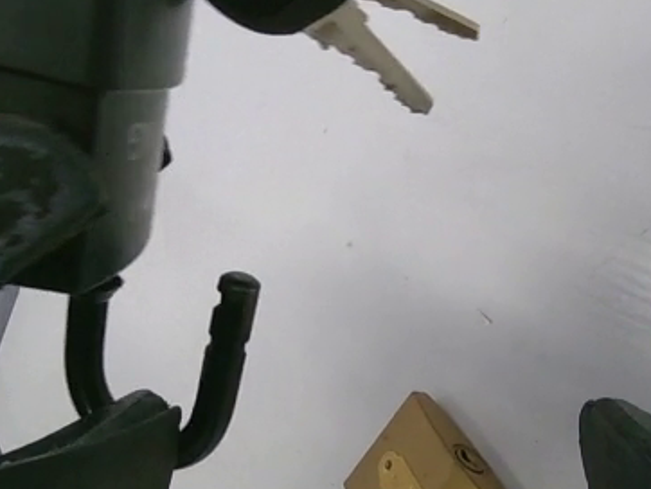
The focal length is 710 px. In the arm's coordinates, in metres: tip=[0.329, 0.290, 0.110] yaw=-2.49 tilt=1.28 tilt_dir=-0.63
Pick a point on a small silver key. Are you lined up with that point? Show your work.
Small silver key: pixel (344, 29)
Spot straight below the gripper: (377, 408)
Gap right in the image ≈ 0.027 m, ignoring height (the point only appears left of the landing spot because of the viewpoint)
Gap up in the image ≈ 0.059 m
Image right, in the arm's axes = (cos(yaw), sin(yaw)) = (cos(-2.49), sin(-2.49)) = (-0.795, -0.606)
Image up, in the arm's axes = (-sin(yaw), cos(yaw)) = (0.606, -0.795)
Move = gap right × image right + gap up × image up = 0.027 × (-0.795, -0.606) + 0.059 × (0.606, -0.795) = (0.014, -0.063) m
New position = tip + move = (0.329, 0.290) + (0.014, -0.063) = (0.343, 0.227) m
Distance to move = √(0.014² + (-0.063)²) = 0.065 m
Lined up (within 0.02 m)? 0.065 ≥ 0.02, so no
